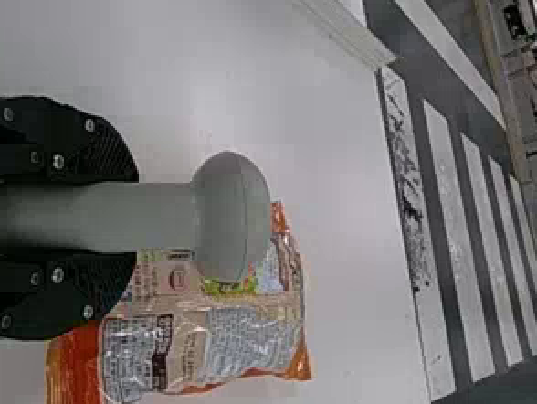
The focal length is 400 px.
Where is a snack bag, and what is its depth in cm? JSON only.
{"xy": [194, 331], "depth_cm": 25.5}
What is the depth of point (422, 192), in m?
2.867
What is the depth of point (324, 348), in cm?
45.3
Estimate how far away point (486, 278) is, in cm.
353.3
